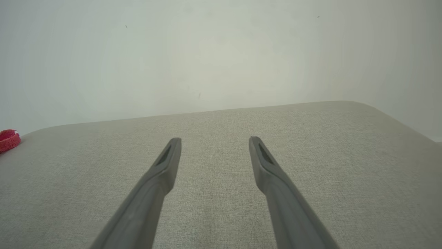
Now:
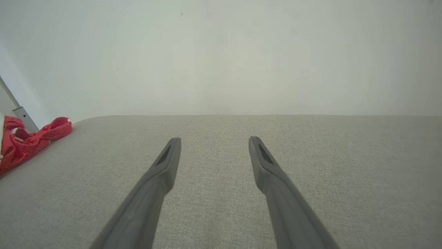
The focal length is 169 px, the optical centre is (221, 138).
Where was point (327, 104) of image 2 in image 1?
[258, 99]
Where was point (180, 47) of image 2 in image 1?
[127, 56]
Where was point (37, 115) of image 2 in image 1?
out of view
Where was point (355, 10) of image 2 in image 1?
[267, 24]
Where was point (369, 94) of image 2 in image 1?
[288, 89]
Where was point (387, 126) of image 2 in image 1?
[289, 110]
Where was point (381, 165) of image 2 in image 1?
[274, 135]
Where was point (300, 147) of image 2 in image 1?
[224, 130]
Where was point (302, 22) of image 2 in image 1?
[229, 35]
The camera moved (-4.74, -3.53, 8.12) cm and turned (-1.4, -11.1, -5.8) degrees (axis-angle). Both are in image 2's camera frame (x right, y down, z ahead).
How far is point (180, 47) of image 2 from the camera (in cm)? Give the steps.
Same point in image 1: (127, 56)
Lens distortion: small
Corrected for the turn = (127, 56) rotated by (1.4, 11.1, 5.8) degrees = (173, 51)
Parallax in x = 173 - 180 = -7 px, too small to triangulate
Depth by eye ~ 53.2 cm
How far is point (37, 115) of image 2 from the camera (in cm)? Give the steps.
Same point in image 1: out of view, so can't triangulate
Depth by eye ~ 86.0 cm
